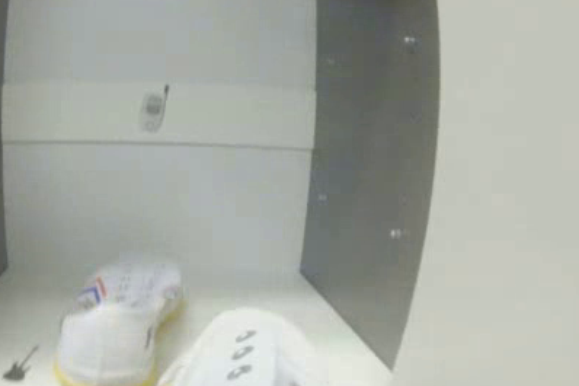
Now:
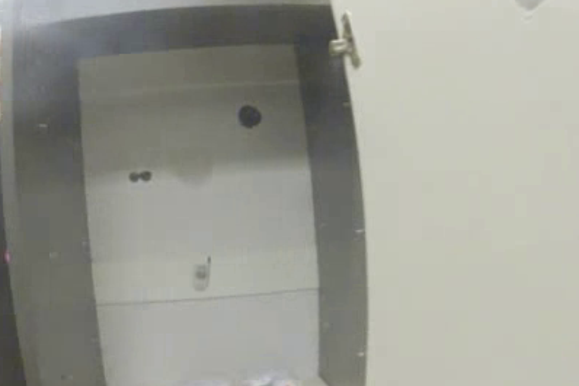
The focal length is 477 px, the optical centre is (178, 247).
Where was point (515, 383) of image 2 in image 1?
out of view
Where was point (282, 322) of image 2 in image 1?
[258, 191]
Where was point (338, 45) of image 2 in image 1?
out of view
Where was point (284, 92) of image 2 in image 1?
out of view
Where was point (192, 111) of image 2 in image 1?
out of view
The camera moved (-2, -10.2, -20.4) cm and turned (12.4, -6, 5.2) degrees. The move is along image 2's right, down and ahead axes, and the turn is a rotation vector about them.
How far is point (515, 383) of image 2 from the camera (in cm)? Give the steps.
Same point in image 1: out of view, so can't triangulate
Depth by eye ≈ 22.2 cm
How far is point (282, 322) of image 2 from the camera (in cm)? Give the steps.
Same point in image 1: (258, 191)
Lens distortion: too large to triangulate
Depth by eye ≈ 71.4 cm
